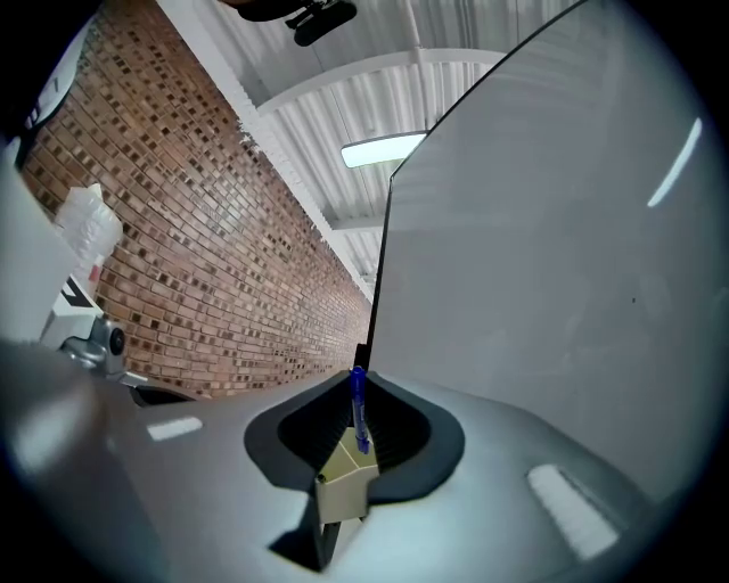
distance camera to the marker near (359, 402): 9.8 centimeters
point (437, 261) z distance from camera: 24.7 centimeters
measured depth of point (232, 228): 100.0 centimeters
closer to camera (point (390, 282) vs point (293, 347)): Point (390, 282)
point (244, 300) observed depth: 113.3 centimeters
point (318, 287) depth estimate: 210.9 centimeters
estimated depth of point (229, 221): 96.6 centimeters
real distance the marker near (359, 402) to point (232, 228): 138.2 centimeters
